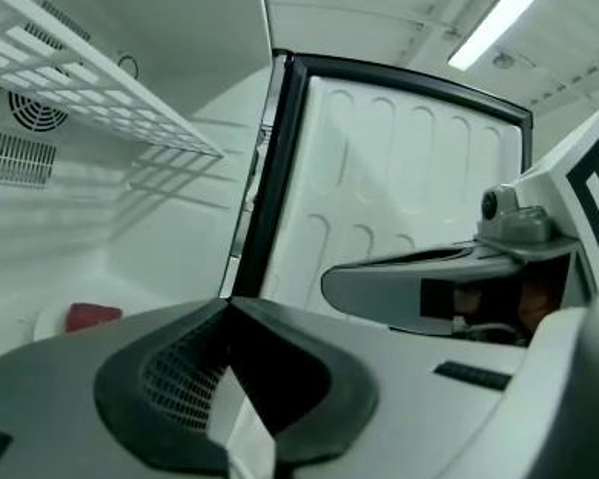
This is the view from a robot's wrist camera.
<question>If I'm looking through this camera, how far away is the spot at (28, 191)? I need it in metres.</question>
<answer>0.144 metres, roughly.</answer>
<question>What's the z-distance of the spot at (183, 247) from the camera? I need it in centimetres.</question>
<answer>Looks like 32.1 centimetres.</answer>
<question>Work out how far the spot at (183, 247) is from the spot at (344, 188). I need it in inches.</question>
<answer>They're about 9.7 inches apart.</answer>
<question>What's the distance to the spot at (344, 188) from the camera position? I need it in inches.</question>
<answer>It's roughly 12.5 inches from the lens.</answer>
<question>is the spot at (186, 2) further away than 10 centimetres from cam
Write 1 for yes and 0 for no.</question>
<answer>1</answer>
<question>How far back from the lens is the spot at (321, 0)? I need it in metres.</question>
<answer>About 1.527 metres.</answer>
